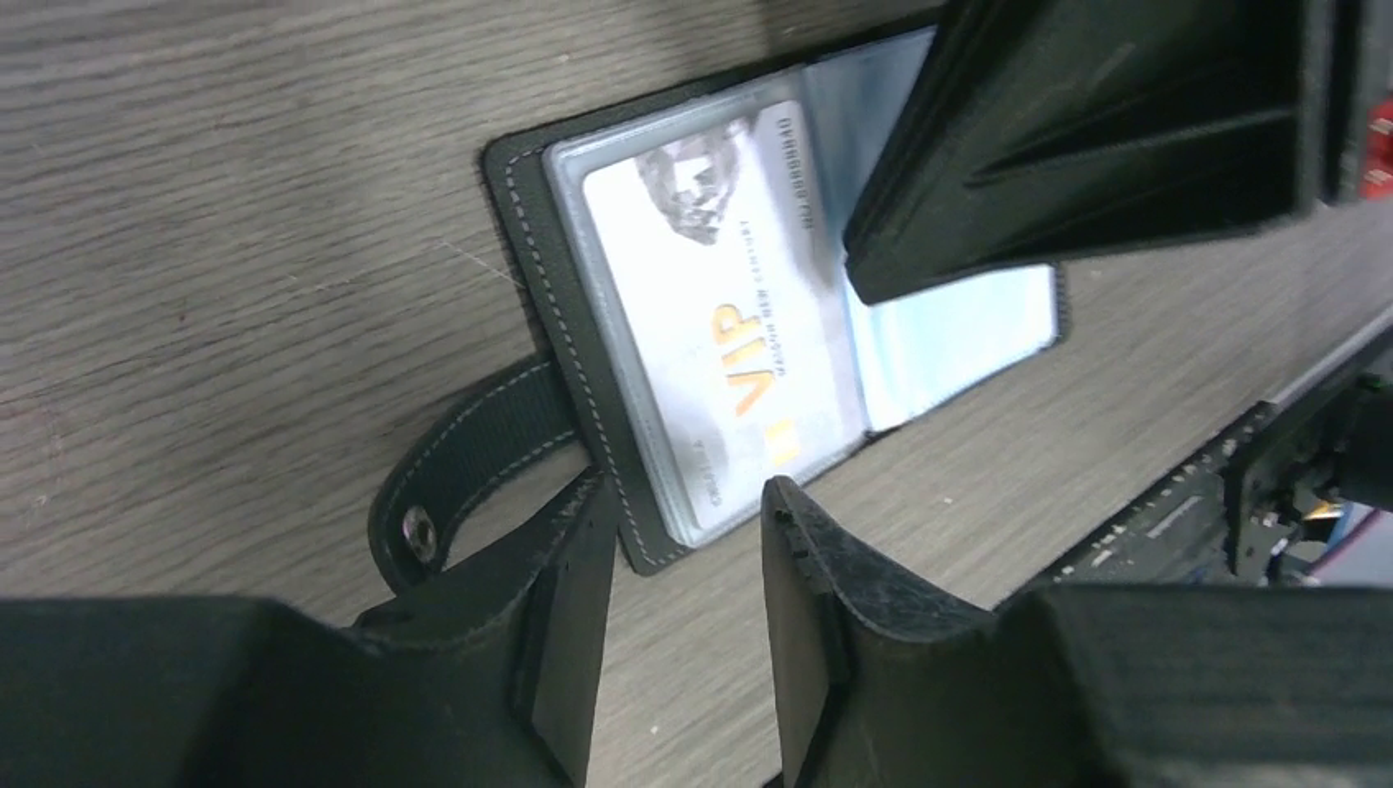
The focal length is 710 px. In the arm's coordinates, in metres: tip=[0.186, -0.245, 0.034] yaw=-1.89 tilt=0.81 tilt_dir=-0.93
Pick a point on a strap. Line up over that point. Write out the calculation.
Strap: pixel (505, 426)
Spot straight below the gripper: (656, 466)
Error right in the image ≈ -0.032 m
Error up in the image ≈ 0.014 m
Image right, in the arm's axes = (cos(yaw), sin(yaw)) = (cos(-1.89), sin(-1.89)) = (-0.314, -0.949)
Image up, in the arm's axes = (-sin(yaw), cos(yaw)) = (0.949, -0.314)
Move = error right · image right + error up · image up = -0.032 · (-0.314, -0.949) + 0.014 · (0.949, -0.314) = (0.023, 0.026) m
Target = tip + move = (0.186, -0.245) + (0.023, 0.026) = (0.209, -0.219) m
Length of the move = √(0.023² + 0.026²) = 0.035 m
Lined up before the move (within 0.02 m)? 0.035 ≥ 0.02, so no
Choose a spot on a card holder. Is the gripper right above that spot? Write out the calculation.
Card holder: pixel (674, 197)
Spot straight below the gripper: (656, 466)
Error right in the image ≈ 0.004 m
Error up in the image ≈ 0.058 m
Image right, in the arm's axes = (cos(yaw), sin(yaw)) = (cos(-1.89), sin(-1.89)) = (-0.314, -0.949)
Image up, in the arm's axes = (-sin(yaw), cos(yaw)) = (0.949, -0.314)
Move = error right · image right + error up · image up = 0.004 · (-0.314, -0.949) + 0.058 · (0.949, -0.314) = (0.054, -0.022) m
Target = tip + move = (0.186, -0.245) + (0.054, -0.022) = (0.240, -0.267) m
Length of the move = √(0.054² + (-0.022)²) = 0.058 m
Lined up (within 0.02 m)? 0.058 ≥ 0.02, so no
